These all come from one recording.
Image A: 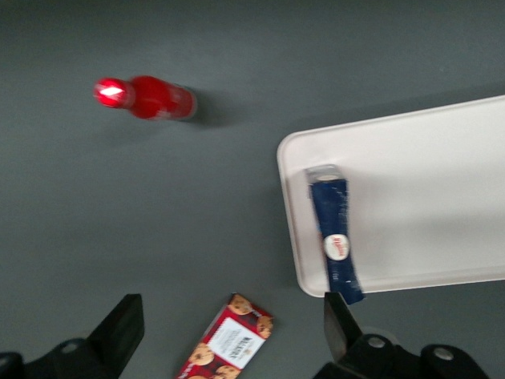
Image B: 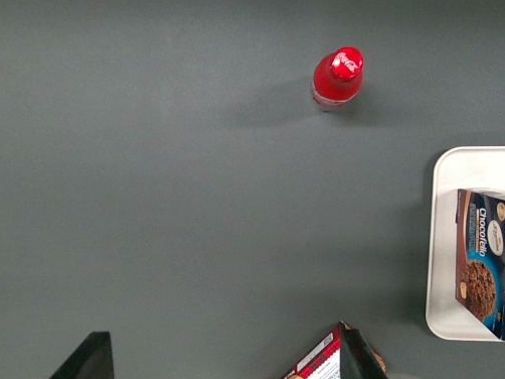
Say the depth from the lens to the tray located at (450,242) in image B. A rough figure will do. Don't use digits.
fifty-four centimetres
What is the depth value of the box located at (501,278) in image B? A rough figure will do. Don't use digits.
forty centimetres
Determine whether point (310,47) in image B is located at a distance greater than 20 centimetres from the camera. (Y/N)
Y
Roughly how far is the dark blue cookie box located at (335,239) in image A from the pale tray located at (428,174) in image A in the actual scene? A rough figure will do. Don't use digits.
twenty centimetres
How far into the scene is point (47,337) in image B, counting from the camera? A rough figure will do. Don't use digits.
fifty-nine centimetres
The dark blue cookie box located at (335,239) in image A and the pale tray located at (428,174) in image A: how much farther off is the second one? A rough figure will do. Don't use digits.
eight centimetres
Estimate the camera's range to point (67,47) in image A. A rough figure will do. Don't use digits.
forty-five centimetres
